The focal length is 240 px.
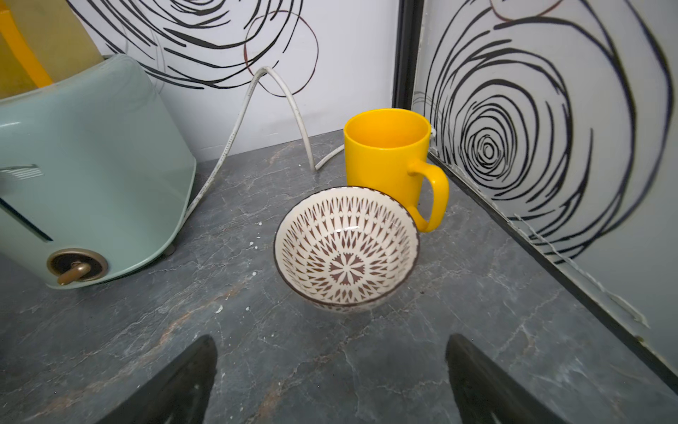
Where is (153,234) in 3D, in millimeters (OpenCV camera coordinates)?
(-186, 23, 246)

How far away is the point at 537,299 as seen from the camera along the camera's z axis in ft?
0.644

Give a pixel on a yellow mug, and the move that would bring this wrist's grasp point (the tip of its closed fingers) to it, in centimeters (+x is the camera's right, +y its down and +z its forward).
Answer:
(389, 153), offset (4.8, -9.5, 10.3)

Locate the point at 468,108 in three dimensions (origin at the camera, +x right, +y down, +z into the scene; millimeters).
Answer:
(196, -137, 339)

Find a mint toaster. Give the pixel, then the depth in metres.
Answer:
(84,176), 0.189 metres

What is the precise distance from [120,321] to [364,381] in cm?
23.0

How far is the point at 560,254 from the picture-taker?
25.9 cm

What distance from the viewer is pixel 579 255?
24.0cm

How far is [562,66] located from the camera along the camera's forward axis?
0.718 feet

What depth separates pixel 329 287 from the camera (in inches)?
8.05

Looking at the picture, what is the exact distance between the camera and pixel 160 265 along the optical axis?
266mm

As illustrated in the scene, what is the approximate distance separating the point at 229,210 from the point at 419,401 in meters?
0.283

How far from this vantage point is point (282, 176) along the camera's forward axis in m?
0.365

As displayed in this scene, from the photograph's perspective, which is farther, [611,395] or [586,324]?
[586,324]

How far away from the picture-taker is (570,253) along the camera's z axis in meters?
0.249

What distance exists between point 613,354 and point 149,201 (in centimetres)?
40.5

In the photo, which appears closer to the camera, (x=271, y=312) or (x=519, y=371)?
(x=519, y=371)

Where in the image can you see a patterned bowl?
(346, 250)

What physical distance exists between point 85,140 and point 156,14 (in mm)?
259

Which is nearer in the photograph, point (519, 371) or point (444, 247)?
point (519, 371)
